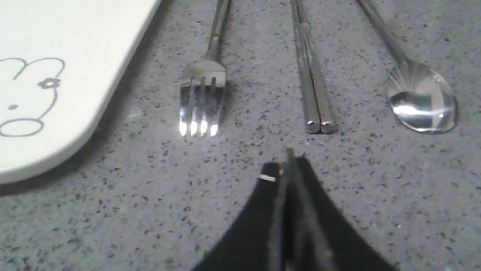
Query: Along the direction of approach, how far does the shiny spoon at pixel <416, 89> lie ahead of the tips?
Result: I'd say 13.6 cm.
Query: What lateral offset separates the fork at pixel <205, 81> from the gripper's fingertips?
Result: Around 4.4 cm left.
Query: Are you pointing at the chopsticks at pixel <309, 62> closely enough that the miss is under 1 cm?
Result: no
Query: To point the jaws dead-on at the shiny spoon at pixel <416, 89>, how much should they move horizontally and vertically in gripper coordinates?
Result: Shift 7.5 cm right and 2.6 cm down.
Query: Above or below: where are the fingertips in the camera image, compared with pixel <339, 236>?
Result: In the camera image, the fingertips are above pixel <339, 236>.
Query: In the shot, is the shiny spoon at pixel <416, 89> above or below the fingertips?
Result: In the shot, the shiny spoon at pixel <416, 89> is above the fingertips.
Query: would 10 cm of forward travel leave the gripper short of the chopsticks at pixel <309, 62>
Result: yes
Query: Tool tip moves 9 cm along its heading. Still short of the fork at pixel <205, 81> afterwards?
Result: yes
